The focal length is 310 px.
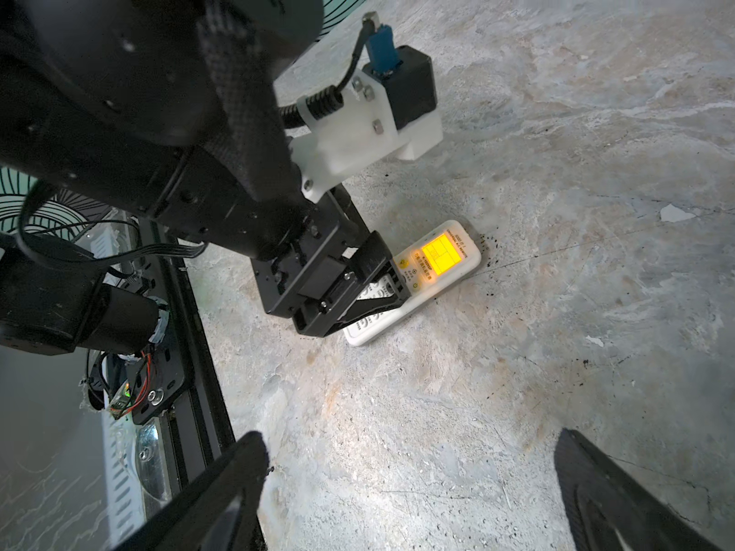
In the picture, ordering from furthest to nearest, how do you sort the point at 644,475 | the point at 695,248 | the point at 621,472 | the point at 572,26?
the point at 572,26 → the point at 695,248 → the point at 644,475 → the point at 621,472

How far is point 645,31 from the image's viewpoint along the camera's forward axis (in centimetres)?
27.2

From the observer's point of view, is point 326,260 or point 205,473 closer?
point 205,473

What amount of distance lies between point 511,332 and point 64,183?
0.251 meters

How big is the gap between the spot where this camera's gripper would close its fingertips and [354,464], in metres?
0.177

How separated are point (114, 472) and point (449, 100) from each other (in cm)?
51.1

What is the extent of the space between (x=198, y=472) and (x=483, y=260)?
0.235 m

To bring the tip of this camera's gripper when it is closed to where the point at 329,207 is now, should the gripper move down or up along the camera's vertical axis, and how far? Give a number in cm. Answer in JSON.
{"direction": "up", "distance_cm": 8.4}

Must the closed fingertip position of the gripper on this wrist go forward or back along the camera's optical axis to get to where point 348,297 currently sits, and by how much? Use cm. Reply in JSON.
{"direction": "forward", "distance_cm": 9.5}

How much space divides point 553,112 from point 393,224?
7.49 inches

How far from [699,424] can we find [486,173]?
23.5 centimetres

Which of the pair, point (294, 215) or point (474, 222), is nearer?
point (294, 215)

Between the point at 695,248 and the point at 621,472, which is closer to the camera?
the point at 621,472

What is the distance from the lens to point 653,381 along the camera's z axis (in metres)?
0.179

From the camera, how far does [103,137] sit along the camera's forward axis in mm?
119

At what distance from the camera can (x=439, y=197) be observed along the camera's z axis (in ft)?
1.003

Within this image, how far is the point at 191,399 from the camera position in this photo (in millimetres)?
345

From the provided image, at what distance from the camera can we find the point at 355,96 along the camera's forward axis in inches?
6.32

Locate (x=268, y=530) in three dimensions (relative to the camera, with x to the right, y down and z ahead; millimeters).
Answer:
(-75, 187, 259)

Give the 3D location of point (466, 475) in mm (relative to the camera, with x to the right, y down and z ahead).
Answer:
(69, 129, 209)

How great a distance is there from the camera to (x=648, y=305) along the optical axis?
19.4 cm

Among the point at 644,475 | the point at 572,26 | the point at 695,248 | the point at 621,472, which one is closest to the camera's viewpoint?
the point at 621,472

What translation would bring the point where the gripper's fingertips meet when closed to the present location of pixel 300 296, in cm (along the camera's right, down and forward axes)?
(-4.8, -3.8, 8.9)

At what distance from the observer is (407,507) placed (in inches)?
8.61

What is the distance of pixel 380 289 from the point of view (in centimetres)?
25.6

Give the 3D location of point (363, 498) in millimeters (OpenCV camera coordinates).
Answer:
(-1, 155, 235)

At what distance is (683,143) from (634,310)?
0.146 meters
